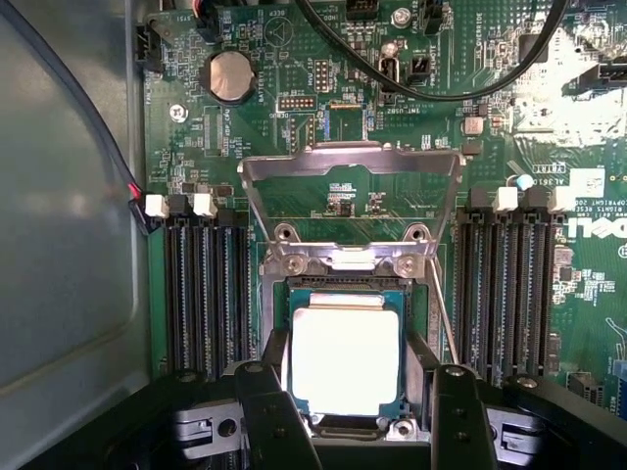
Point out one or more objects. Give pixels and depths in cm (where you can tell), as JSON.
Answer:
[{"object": "cpu", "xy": [345, 357], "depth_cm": 14.3}, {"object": "hinged load plate", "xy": [354, 162]}, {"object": "green motherboard", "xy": [392, 97]}, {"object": "round shiny coin battery", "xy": [228, 75], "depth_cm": 16.1}]

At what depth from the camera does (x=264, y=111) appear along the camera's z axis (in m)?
0.165

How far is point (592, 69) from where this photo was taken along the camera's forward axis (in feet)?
0.473

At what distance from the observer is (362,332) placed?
0.142 m

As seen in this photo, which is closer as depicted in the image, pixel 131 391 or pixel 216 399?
pixel 216 399

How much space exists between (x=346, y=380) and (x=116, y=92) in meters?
0.146

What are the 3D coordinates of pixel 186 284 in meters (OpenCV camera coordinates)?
(-0.056, 0.020, 0.171)

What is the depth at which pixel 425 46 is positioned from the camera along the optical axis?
0.157 meters

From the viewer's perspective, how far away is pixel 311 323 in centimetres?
14.4

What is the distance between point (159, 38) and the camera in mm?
167

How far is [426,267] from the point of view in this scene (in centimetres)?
16.0

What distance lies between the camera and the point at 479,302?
0.160 metres

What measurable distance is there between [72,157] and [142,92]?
0.054 m

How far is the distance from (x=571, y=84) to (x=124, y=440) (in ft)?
0.624

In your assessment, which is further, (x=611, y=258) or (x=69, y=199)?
(x=611, y=258)

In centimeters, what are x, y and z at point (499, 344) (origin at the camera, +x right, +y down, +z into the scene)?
(7.7, 4.4, 15.9)

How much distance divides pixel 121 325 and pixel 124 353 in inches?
0.50

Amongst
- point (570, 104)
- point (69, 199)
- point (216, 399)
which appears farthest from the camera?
point (570, 104)
